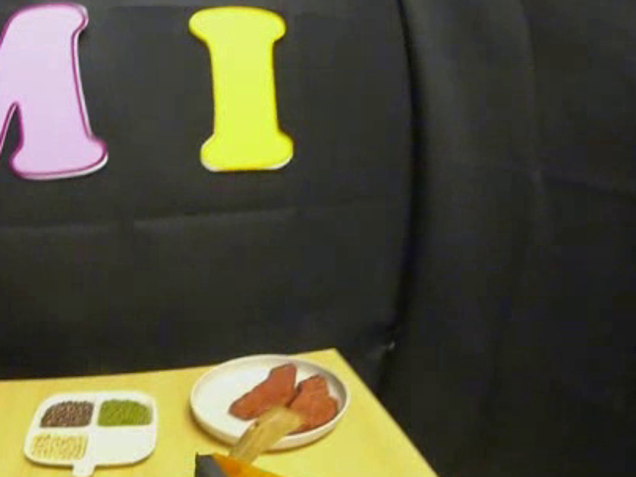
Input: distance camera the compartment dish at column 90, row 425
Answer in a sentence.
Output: The compartment dish at column 90, row 425 lies at roughly 539 millimetres from the camera.
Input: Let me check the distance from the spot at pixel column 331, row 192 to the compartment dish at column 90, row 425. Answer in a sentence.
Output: The direct distance between the spot at pixel column 331, row 192 and the compartment dish at column 90, row 425 works out to 620 millimetres.
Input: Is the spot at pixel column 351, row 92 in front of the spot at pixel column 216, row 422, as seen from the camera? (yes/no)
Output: No.
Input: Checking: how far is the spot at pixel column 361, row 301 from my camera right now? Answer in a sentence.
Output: The z-distance from the camera to the spot at pixel column 361, row 301 is 1031 millimetres.
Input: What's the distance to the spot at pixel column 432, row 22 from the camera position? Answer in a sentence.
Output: The estimated depth of the spot at pixel column 432, row 22 from the camera is 944 millimetres.
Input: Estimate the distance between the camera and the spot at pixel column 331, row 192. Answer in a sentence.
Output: The spot at pixel column 331, row 192 has a depth from the camera of 952 millimetres.
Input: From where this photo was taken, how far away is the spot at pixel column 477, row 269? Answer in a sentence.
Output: The range from the camera to the spot at pixel column 477, row 269 is 961 millimetres.
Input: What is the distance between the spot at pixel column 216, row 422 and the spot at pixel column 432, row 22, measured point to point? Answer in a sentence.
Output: The straight-line distance between the spot at pixel column 216, row 422 and the spot at pixel column 432, row 22 is 903 millimetres.
